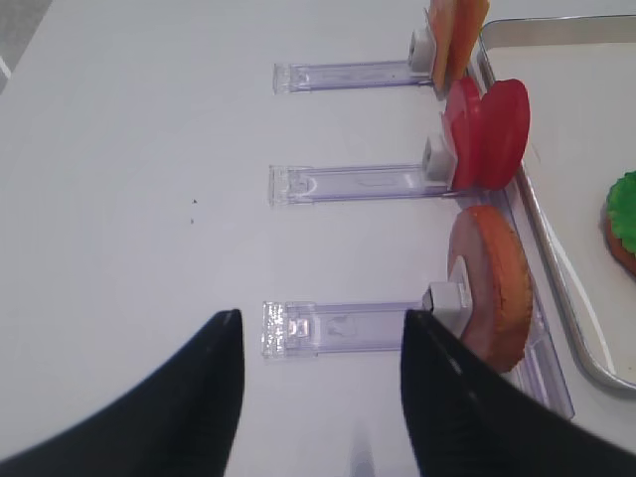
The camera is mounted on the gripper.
Question: Does the point at (250, 457) fall at a range of less than 200 millimeters from the camera? (Y/N)
Answer: N

Question: Does the point at (397, 362) fall at a range of less than 200 millimeters from the camera? (Y/N)
Answer: N

Question: Does the point at (410, 241) fall at a range of less than 500 millimeters from the camera? (Y/N)
Answer: Y

Question: Does the point at (431, 408) fall at a range of less than 38 millimeters from the camera? (Y/N)
Answer: N

Question: Does the point at (304, 444) fall at a range of less than 680 millimeters from the camera? (Y/N)
Answer: Y

Question: Does the point at (194, 204) fall at a range of less than 240 millimeters from the camera? (Y/N)
Answer: N

Question: Find the distance between the point at (532, 251) and the camera.
Answer: 356 millimeters

